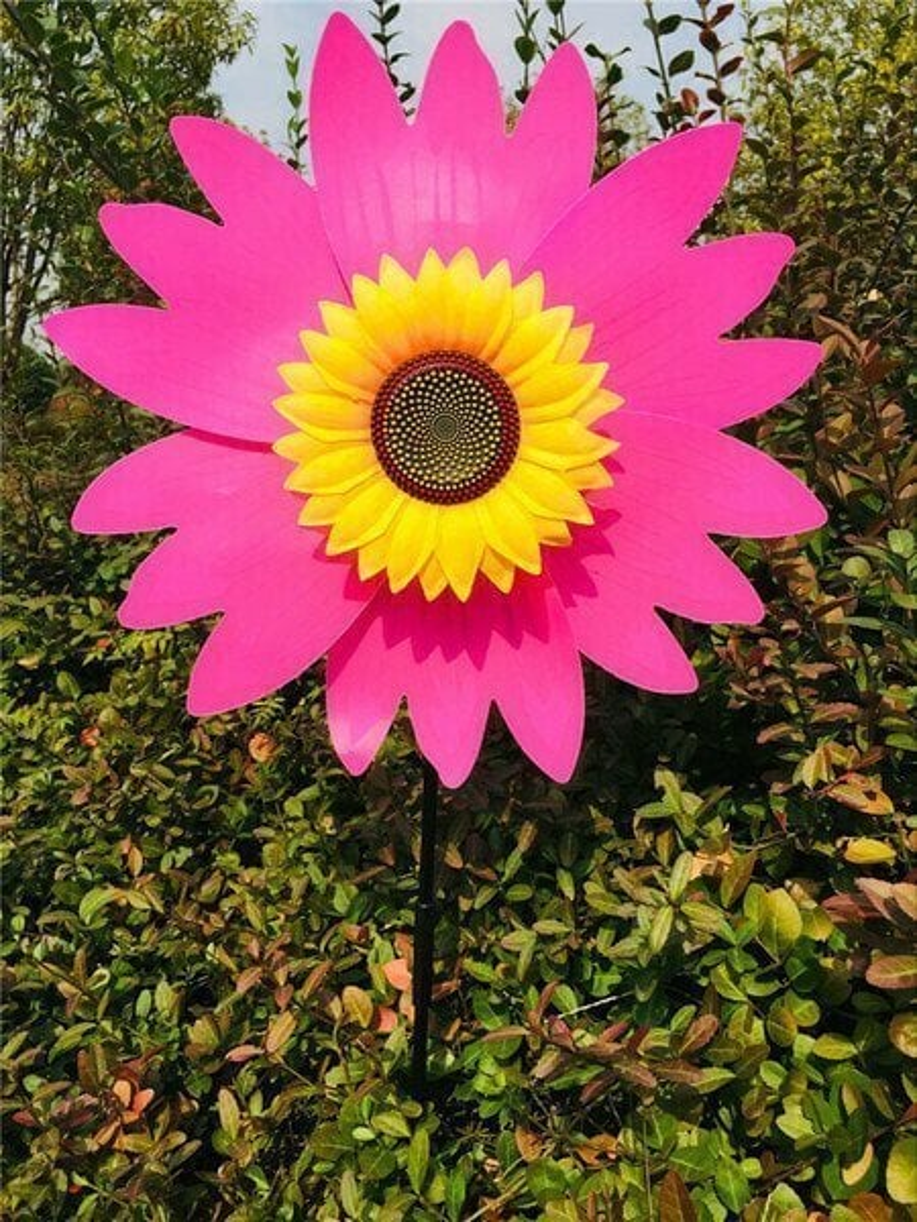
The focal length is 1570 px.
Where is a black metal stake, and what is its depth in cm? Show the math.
Location: (424, 935)
Endpoints: (420, 1098), (428, 764)
Size in pixels = sqrt((428 - 420)^2 + (1098 - 764)^2) = 334 px
Real size: about 18.4 cm
Depth = focal length * real size / size in pixels = 1570 * 18.4 / 334 = 86.5 cm
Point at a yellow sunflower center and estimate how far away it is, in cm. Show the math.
Location: (447, 426)
Endpoints: (435, 597), (463, 251)
Size in pixels = sqrt((463 - 435)^2 + (597 - 251)^2) = 347 px
Real size: about 16.2 cm
Depth = focal length * real size / size in pixels = 1570 * 16.2 / 347 = 73.3 cm
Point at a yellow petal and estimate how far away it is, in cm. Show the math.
Location: (459, 546)
Endpoints: (459, 506), (463, 601)
Size in pixels = sqrt((463 - 459)^2 + (601 - 506)^2) = 95 px
Real size: about 4.5 cm
Depth = focal length * real size / size in pixels = 1570 * 4.5 / 95 = 74.4 cm
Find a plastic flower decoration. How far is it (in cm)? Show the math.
Location: (445, 406)
Endpoints: (54, 339), (818, 504)
Size in pixels = sqrt((818 - 54)^2 + (504 - 339)^2) = 782 px
Real size: about 38.2 cm
Depth = focal length * real size / size in pixels = 1570 * 38.2 / 782 = 76.7 cm
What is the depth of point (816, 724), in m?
0.957
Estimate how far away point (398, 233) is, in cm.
77.7
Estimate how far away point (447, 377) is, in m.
0.733
